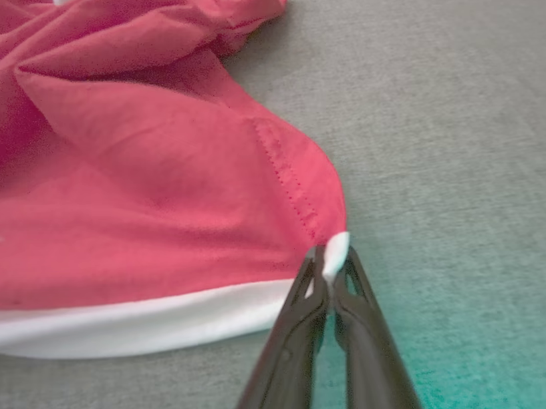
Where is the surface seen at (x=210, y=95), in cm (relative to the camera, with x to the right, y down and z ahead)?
(-2.7, -4.8, 15.6)

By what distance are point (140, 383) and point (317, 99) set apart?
0.419 ft

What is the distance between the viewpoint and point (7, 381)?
0.357 feet

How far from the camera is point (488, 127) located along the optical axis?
0.125 m

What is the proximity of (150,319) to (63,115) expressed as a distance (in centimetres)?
7.9

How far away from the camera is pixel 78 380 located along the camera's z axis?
104 millimetres

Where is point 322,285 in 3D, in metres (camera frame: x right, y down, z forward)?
(0.013, 0.021, 0.085)

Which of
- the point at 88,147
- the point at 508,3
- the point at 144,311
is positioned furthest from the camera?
the point at 508,3

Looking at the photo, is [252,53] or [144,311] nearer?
[144,311]

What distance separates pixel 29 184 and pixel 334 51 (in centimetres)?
14.7

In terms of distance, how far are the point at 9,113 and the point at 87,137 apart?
0.124 feet

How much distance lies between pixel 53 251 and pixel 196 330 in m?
0.057

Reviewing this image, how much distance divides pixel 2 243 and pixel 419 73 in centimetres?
18.1

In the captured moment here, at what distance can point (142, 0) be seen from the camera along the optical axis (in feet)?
0.469

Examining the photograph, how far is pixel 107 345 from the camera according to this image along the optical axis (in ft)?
0.347

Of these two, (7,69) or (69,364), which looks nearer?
(69,364)

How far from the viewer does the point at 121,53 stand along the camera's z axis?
0.457 feet

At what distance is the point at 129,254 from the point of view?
0.116m

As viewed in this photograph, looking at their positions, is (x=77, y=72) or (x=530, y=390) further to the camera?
(x=77, y=72)

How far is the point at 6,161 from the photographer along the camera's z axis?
0.147 m

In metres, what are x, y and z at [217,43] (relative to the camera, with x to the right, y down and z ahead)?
(-0.026, -0.077, 0.170)

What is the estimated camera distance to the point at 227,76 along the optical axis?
161mm

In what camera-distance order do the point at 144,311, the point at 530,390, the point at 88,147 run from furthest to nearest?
the point at 88,147 > the point at 144,311 > the point at 530,390
